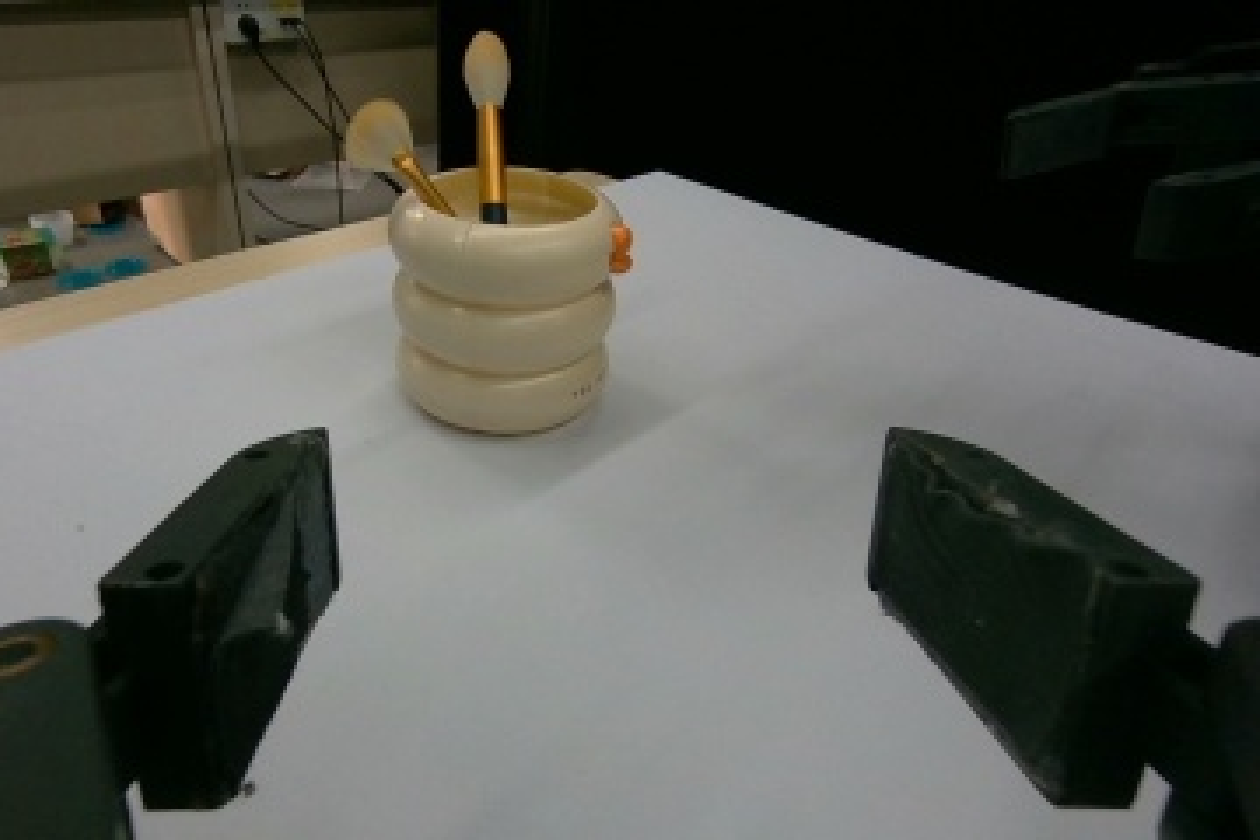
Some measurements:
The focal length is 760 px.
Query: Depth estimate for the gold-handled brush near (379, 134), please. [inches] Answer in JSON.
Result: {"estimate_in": 12}
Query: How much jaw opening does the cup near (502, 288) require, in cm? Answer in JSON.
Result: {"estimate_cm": 10}
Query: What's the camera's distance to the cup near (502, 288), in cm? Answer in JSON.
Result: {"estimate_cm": 30}
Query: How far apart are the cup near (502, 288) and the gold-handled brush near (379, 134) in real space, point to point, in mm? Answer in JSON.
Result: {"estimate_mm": 81}
